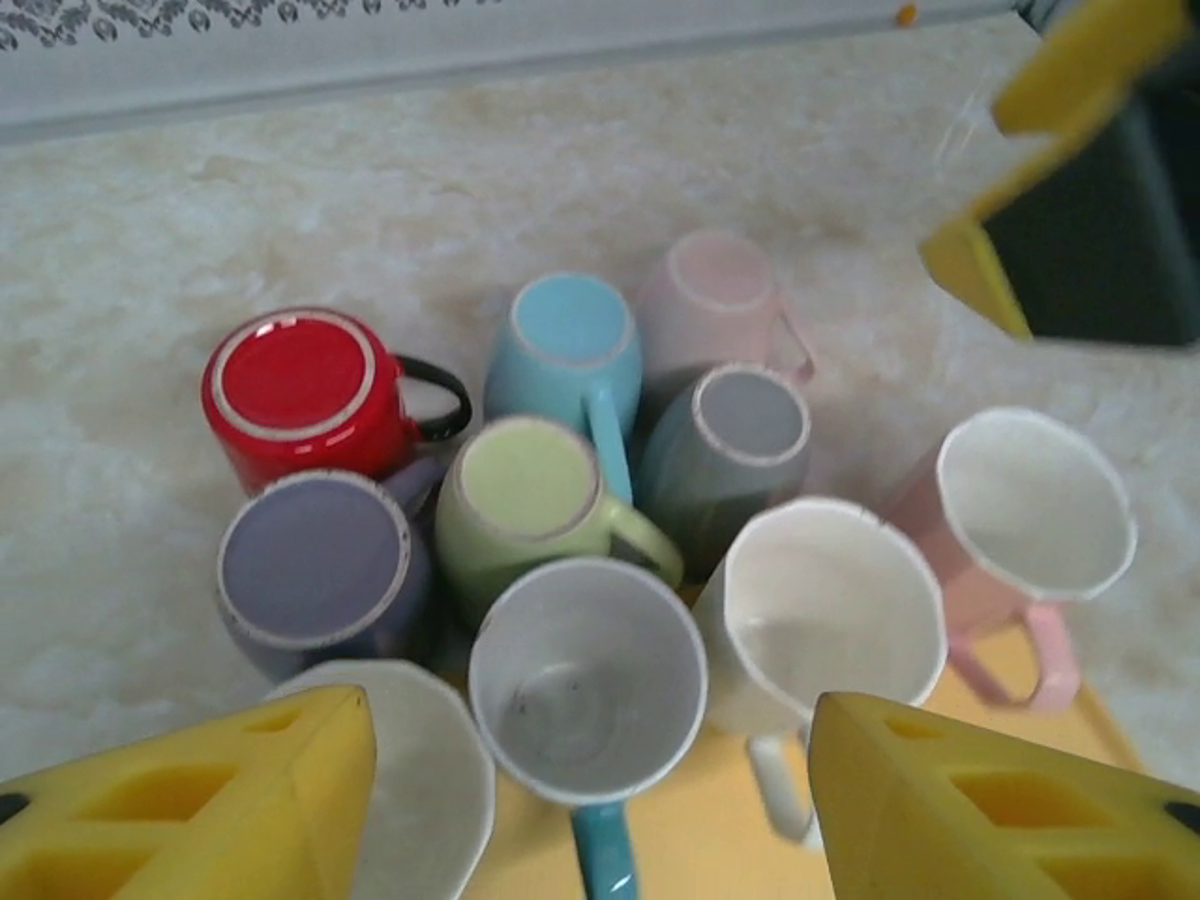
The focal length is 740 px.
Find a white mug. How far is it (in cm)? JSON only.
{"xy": [822, 600], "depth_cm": 31.9}
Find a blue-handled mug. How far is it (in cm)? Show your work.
Pixel: (565, 366)
Endpoints: (487, 377), (640, 391)
Span in pixels = √((640 - 487)² + (391 - 377)²) = 154 px
Real span ≈ 7.2 cm
Distance from the camera = focal length × real span / span in pixels = 740 × 7.2 / 154 = 34.6 cm
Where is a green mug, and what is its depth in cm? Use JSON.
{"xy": [527, 501], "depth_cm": 28.3}
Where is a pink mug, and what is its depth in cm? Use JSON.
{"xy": [1015, 507], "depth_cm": 33.7}
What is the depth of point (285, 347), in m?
0.328
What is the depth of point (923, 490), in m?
0.302
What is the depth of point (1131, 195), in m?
0.151
